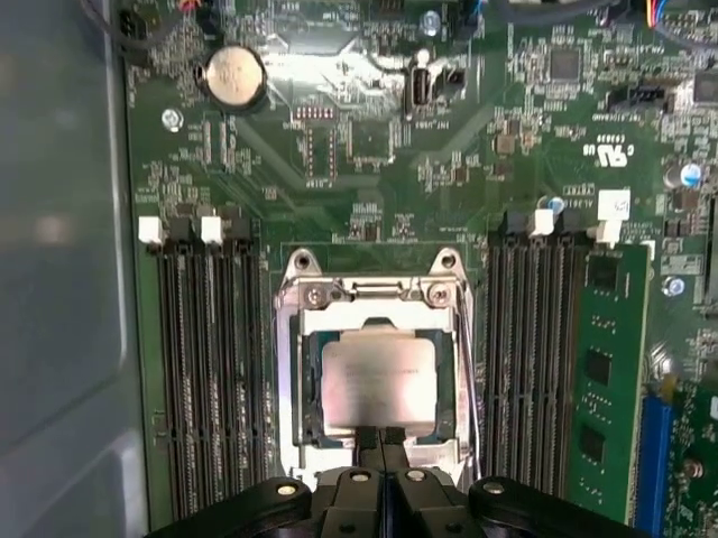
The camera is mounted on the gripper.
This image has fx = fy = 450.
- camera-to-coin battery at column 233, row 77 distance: 16 centimeters
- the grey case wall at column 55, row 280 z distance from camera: 12 centimeters
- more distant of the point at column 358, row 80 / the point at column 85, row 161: The point at column 358, row 80
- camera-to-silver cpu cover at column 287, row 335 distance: 17 centimeters
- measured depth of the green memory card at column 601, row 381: 16 centimeters
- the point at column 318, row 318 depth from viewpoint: 17 centimeters
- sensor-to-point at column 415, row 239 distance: 17 centimeters
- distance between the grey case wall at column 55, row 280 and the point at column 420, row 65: 13 centimeters
